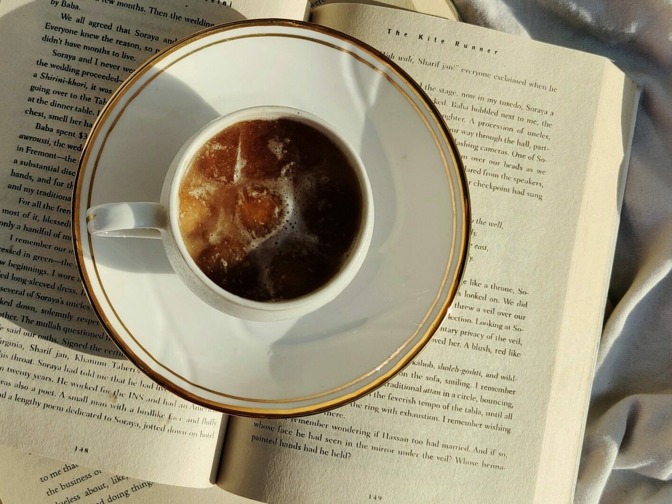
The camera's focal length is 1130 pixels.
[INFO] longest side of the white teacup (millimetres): 99
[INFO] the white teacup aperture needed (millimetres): 70
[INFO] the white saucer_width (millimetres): 148
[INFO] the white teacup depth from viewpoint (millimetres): 393
